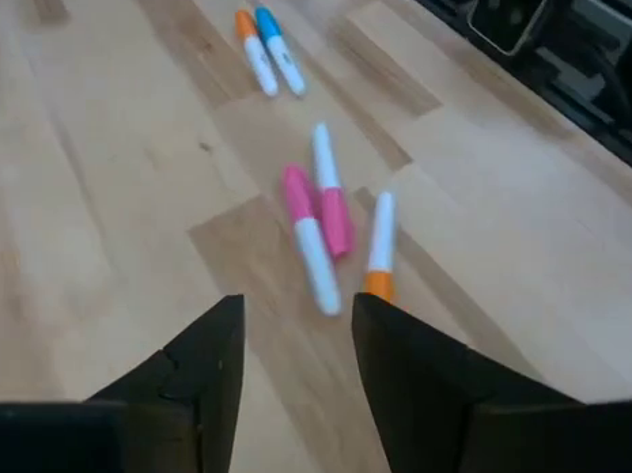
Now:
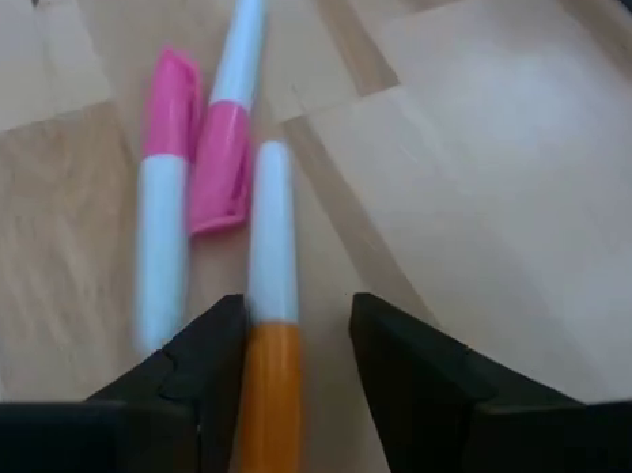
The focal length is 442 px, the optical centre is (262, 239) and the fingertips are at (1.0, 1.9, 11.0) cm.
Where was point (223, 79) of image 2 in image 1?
[323, 176]
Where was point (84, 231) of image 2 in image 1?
[265, 263]
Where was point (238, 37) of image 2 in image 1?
[323, 152]
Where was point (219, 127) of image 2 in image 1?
[330, 201]
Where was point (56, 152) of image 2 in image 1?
[239, 226]
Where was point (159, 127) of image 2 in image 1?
[298, 205]
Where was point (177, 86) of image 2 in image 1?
[300, 183]
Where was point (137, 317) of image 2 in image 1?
[316, 297]
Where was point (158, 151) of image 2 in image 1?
[302, 218]
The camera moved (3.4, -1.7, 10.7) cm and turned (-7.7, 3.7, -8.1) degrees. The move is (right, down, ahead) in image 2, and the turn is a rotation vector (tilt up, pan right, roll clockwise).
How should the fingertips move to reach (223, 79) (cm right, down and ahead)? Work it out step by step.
In image 1: (323, 176)
Lens distortion: small
With the camera's turn undone = (323, 176) rotated by (7.7, -3.7, 8.1) degrees = (308, 122)
Shift in x = 308 - 223 = 85 px
Pixels from centre = 308 - 262 = 46 px
Depth = (focal length × move right - pixels from centre × move ahead) / shift = (442 × 3.4 - 46 × 10.7) / 85 = (1502.8 - 492.2) / 85 = 1010.6 / 85 = 11.9 cm
Right of the camera = (x - centre x) × depth / focal length = (223 - 262) × 11.9 / 442 = -1.1 cm
Down from the camera = (y - centre y) × depth / focal length = (79 - 239) × 11.9 / 442 = -4.3 cm
From the fingertips = (right, down, depth) - fingertips = (-1.1, -4.3, 11.9) - (1.0, 1.9, 11.0) = (-2.1, -6.2, 0.9) cm
Would the fingertips close on that exact spot? no
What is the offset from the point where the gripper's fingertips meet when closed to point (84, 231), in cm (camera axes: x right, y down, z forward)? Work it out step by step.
In image 1: (265, 263)
Lens distortion: small
With the camera's turn undone = (265, 263) rotated by (7.7, -3.7, 8.1) degrees = (237, 202)
Shift in x = 237 - 84 = 153 px
Pixels from centre = 237 - 262 = -25 px
Depth = (focal length × move right - pixels from centre × move ahead) / shift = (442 × 3.4 - (-25) × 10.7) / 153 = (1502.8 - (-267.5)) / 153 = 1770.3 / 153 = 11.6 cm
Right of the camera = (x - centre x) × depth / focal length = (84 - 262) × 11.6 / 442 = -4.7 cm
Down from the camera = (y - centre y) × depth / focal length = (231 - 239) × 11.6 / 442 = -0.2 cm
From the fingertips = (right, down, depth) - fingertips = (-4.7, -0.2, 11.6) - (1.0, 1.9, 11.0) = (-5.7, -2.1, 0.6) cm
Would the fingertips close on that exact spot? no
